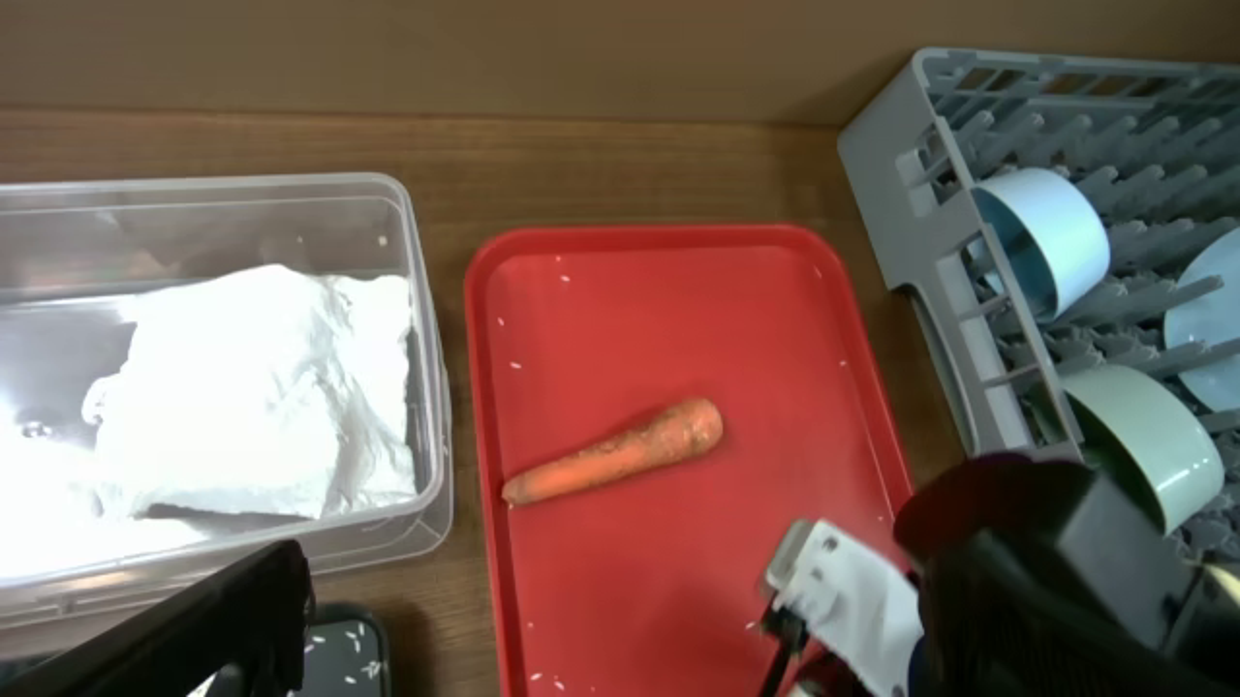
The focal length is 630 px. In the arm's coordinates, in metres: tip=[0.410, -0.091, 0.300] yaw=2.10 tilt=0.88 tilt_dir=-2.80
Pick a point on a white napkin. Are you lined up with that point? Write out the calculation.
White napkin: at (247, 409)
Where the gripper would land if lowered straight down: (508, 606)
Gap right in the picture ≈ -0.145 m
Gap up in the picture ≈ 0.093 m
Picture right, in the arm's axes = (cos(yaw), sin(yaw)) = (cos(2.10), sin(2.10)) = (-0.505, 0.863)
Picture up, in the arm's axes = (-sin(yaw), cos(yaw)) = (-0.863, -0.505)
Move = gap right × picture right + gap up × picture up = -0.145 × (-0.505, 0.863) + 0.093 × (-0.863, -0.505) = (-0.007, -0.172) m
New position = tip + move = (0.410, -0.091) + (-0.007, -0.172) = (0.403, -0.263) m
Length of the move = √((-0.007)² + (-0.172)²) = 0.172 m
Lined up (within 0.02 m)? 0.172 ≥ 0.02, so no
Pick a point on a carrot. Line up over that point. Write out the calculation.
Carrot: at (682, 434)
Where the gripper would land if lowered straight down: (508, 606)
Gap right in the picture ≈ 0.099 m
Gap up in the picture ≈ 0.102 m
Picture right, in the arm's axes = (cos(yaw), sin(yaw)) = (cos(2.10), sin(2.10)) = (-0.505, 0.863)
Picture up, in the arm's axes = (-sin(yaw), cos(yaw)) = (-0.863, -0.505)
Move = gap right × picture right + gap up × picture up = 0.099 × (-0.505, 0.863) + 0.102 × (-0.863, -0.505) = (-0.138, 0.034) m
New position = tip + move = (0.410, -0.091) + (-0.138, 0.034) = (0.272, -0.057) m
Length of the move = √((-0.138)² + 0.034²) = 0.142 m
Lined up already (within 0.02 m)? 0.142 ≥ 0.02, so no
